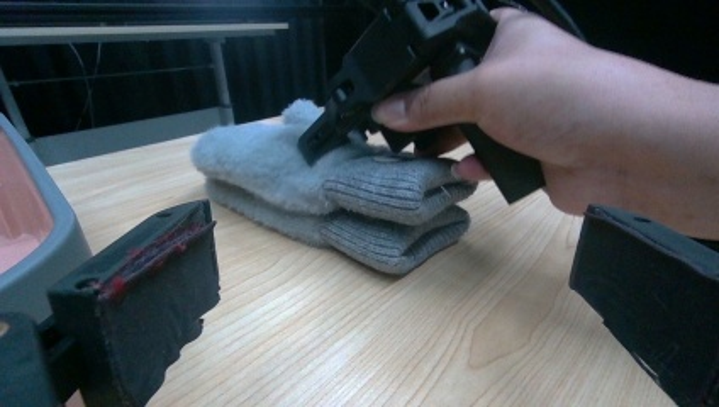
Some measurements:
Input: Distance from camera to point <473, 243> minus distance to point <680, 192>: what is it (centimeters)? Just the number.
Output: 11.9
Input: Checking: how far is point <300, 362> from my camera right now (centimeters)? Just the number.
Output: 16.2
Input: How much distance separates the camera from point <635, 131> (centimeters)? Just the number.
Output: 12.8
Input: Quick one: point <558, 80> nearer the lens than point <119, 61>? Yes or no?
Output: yes
